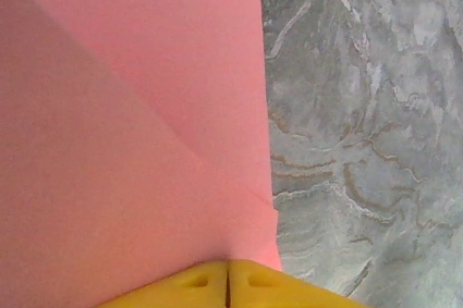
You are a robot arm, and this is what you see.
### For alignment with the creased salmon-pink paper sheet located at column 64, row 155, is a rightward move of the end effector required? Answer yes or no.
No

